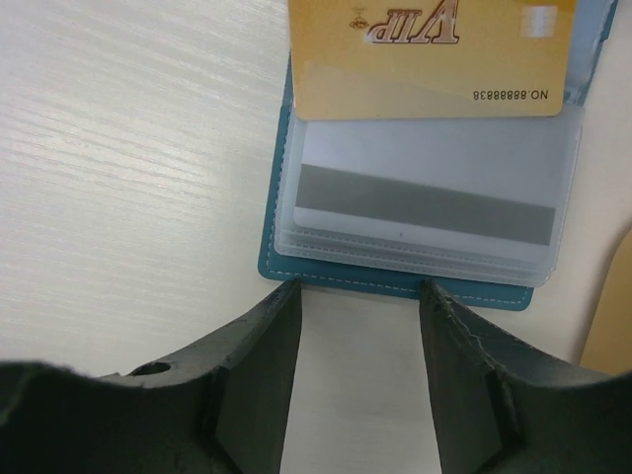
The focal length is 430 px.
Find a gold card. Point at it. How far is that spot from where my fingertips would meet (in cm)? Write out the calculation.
Where the fingertips would meet: pixel (358, 286), depth ≈ 15.0 cm
Gold card: pixel (398, 58), depth ≈ 12.4 cm
Ahead = object depth - fingertip depth = 12.4 - 15.0 = -2.6 cm
Right of the fingertips ≈ 1.2 cm
Down from the fingertips ≈ -6.9 cm
Straight-line distance = √(ahead² + right² + down²) = √((-2.6)² + 1.2² + (-6.9)²) = 7.5 cm
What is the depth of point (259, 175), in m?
0.140
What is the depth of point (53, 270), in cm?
13.7
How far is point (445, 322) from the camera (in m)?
0.103
